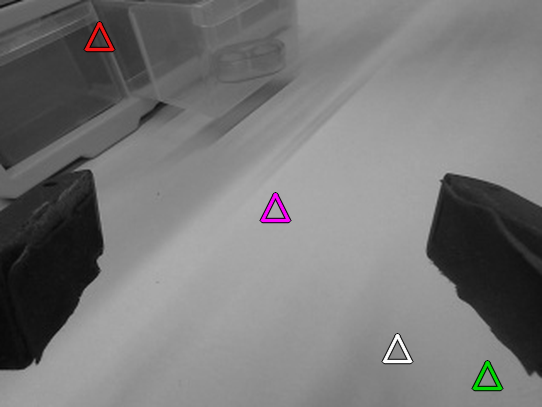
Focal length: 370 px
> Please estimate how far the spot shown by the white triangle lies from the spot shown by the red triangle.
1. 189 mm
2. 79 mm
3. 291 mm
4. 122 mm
3
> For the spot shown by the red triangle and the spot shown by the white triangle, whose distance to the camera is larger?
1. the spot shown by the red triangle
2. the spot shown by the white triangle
1
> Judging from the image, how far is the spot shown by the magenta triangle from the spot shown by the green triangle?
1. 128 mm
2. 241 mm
1
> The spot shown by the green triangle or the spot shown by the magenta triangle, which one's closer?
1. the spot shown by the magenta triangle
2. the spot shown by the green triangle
2
